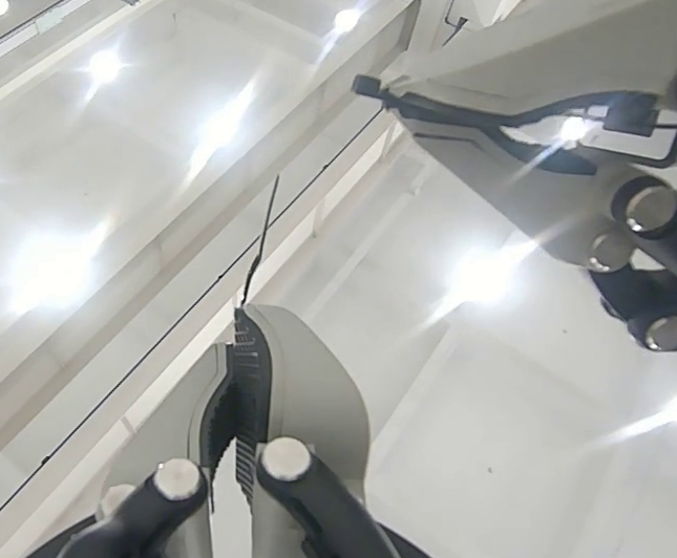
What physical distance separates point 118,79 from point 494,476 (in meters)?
4.13

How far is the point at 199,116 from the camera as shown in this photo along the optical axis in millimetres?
4020

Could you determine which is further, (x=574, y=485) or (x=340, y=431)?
(x=574, y=485)

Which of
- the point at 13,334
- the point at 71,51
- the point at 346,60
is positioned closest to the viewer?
the point at 13,334

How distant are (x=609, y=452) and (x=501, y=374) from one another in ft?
2.64

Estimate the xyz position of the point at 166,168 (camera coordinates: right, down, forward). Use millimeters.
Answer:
(-1250, -872, 3834)

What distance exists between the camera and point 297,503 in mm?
76

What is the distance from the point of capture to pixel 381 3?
15.160 feet

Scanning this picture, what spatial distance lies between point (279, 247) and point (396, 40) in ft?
7.34

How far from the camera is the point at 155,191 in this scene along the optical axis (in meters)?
3.76

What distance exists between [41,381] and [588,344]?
3.90 m

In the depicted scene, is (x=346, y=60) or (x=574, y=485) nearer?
(x=574, y=485)

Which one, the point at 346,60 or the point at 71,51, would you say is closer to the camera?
the point at 71,51

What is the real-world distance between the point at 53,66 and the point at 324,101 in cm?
216.7

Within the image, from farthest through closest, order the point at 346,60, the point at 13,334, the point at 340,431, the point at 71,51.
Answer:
the point at 346,60
the point at 71,51
the point at 13,334
the point at 340,431

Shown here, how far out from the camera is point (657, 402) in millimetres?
3702

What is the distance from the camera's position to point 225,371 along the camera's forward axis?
10.5 cm

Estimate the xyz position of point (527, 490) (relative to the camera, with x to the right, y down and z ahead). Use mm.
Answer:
(1274, 1397, 3484)

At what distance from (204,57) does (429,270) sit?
252.0 cm

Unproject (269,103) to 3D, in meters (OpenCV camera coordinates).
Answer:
(-0.492, -1.393, 4.139)

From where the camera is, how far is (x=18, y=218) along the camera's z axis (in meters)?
3.50

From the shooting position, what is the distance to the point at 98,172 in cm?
373.5

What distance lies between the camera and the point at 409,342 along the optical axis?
385.0 centimetres
